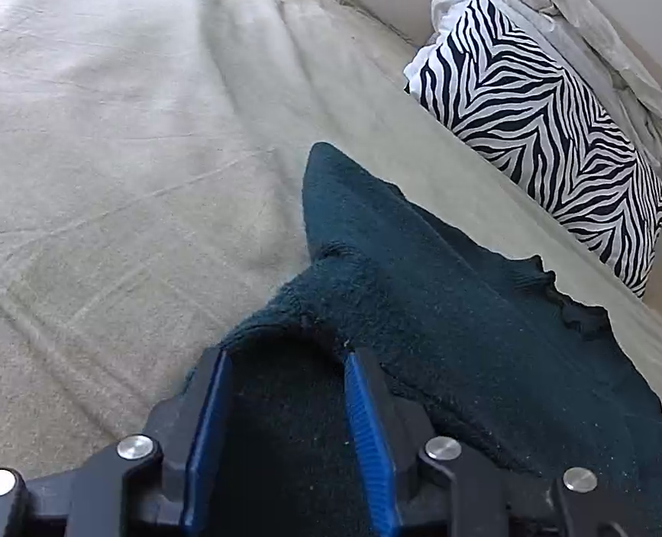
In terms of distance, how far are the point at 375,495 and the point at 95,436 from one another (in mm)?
67

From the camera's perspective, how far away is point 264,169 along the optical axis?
0.780ft

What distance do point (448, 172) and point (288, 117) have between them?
21.7 centimetres

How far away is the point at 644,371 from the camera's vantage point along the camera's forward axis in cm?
43.2

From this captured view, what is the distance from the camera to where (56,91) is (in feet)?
0.586

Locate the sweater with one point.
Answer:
(473,342)

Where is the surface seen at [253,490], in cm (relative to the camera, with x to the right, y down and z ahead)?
(-1.9, 5.7, 11.0)

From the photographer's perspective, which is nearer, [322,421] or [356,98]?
[322,421]

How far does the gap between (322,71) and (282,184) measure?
28.7 cm

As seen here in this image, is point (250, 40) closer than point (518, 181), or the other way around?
point (250, 40)

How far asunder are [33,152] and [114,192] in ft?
0.118

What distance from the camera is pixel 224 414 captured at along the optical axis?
0.099 m

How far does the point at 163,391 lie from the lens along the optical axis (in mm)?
119

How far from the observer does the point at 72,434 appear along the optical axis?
94mm

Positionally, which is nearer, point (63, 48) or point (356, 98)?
point (63, 48)

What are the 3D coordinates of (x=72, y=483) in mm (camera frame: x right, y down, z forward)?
(-43, 38, 65)

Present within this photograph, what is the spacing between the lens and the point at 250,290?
0.557 ft

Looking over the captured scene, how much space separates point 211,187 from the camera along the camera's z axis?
0.200m
